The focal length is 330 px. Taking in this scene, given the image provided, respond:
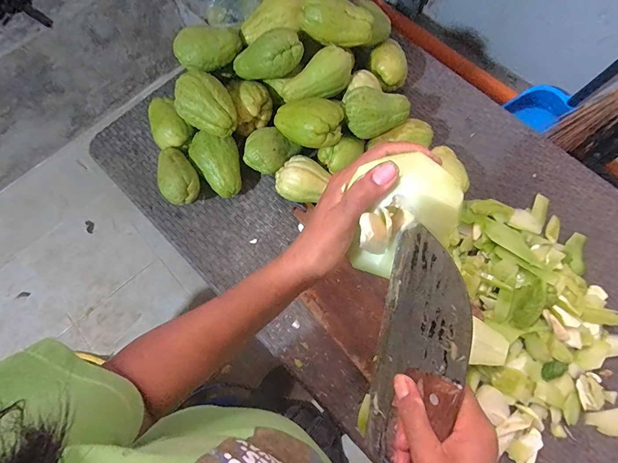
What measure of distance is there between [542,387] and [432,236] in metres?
0.52

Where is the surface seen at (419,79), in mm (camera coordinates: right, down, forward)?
(259, -356, 779)

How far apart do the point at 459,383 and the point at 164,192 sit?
0.57 metres

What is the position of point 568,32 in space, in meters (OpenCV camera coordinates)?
(0.805, -0.618, 1.031)

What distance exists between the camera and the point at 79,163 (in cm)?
144.9

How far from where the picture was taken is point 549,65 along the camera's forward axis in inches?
44.08

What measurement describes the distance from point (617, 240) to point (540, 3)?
842mm

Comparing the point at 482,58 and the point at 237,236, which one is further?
the point at 482,58

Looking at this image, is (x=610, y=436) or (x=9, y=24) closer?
(x=610, y=436)

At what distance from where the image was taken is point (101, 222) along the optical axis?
1.40 m

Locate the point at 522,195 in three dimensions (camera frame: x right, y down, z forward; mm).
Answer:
(446, -75, 693)

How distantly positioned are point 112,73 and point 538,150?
156.1 cm

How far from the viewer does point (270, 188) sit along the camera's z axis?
704 mm

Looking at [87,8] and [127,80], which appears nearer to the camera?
[87,8]

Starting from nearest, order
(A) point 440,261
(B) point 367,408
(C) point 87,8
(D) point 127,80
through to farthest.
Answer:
(A) point 440,261
(B) point 367,408
(C) point 87,8
(D) point 127,80

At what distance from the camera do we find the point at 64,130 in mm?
1404

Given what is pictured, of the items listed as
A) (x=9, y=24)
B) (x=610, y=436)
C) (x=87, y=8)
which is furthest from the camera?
(x=87, y=8)

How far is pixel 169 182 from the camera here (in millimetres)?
617

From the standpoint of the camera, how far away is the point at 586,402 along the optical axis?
1.877 feet

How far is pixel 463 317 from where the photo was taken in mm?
225

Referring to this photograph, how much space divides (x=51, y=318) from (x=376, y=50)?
4.679ft

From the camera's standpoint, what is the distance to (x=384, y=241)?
0.867 feet

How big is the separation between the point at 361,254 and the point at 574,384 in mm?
556
